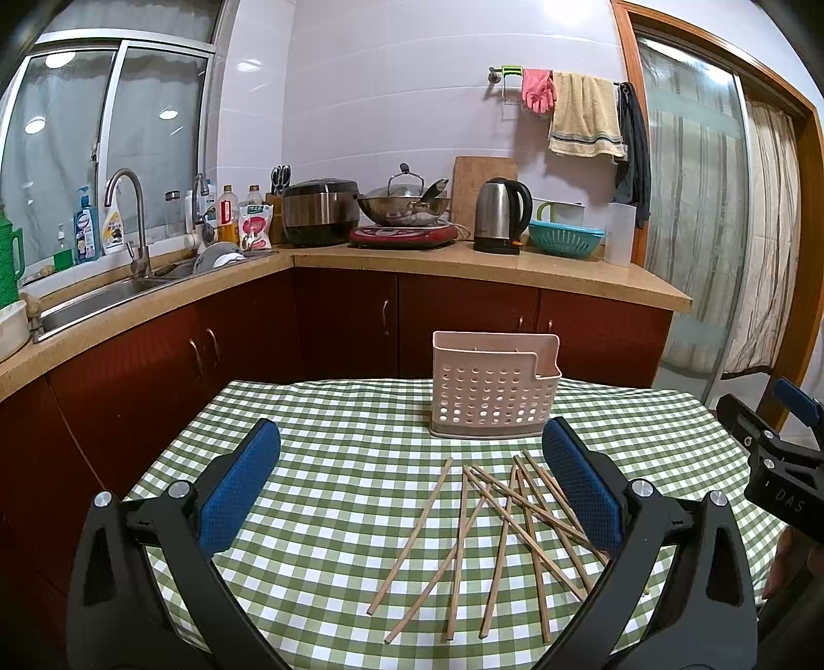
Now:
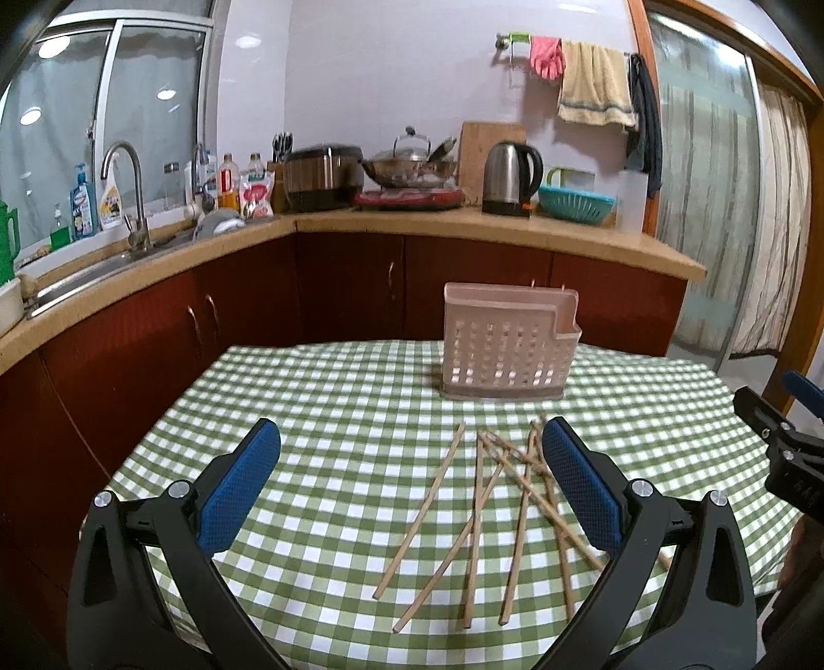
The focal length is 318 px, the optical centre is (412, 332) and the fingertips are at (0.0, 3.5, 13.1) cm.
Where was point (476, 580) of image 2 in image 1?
[459, 599]
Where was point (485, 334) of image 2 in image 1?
[471, 378]
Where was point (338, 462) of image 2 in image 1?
[335, 494]
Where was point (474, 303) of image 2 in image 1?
[460, 350]
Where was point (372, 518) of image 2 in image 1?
[366, 545]
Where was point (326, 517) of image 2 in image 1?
[325, 543]
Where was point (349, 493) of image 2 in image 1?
[346, 522]
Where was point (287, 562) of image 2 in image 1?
[290, 582]
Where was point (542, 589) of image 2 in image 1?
[519, 608]
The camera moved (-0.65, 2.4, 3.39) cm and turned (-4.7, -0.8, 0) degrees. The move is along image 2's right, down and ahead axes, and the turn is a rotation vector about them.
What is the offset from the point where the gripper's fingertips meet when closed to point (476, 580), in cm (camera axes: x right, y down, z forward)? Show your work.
In image 1: (459, 599)
Lens distortion: too large to triangulate
Depth ≈ 20.4 cm
Right of the camera ≈ 5.5 cm
Down from the camera ≈ 20.9 cm
Offset = (right, down, depth) − fingertips = (5.5, 20.9, 20.4) − (0.0, 3.5, 13.1) = (5.5, 17.4, 7.3) cm
Is that point where the fingertips would close? no
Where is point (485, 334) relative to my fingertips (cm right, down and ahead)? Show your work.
In image 1: (471, 378)
Lens distortion: too large to triangulate
Depth ≈ 38.0 cm
Right of the camera ≈ 9.0 cm
Down from the camera ≈ 0.2 cm
Offset = (right, down, depth) − fingertips = (9.0, 0.2, 38.0) − (0.0, 3.5, 13.1) = (9.0, -3.3, 24.9) cm
Is that point where the fingertips would close? no
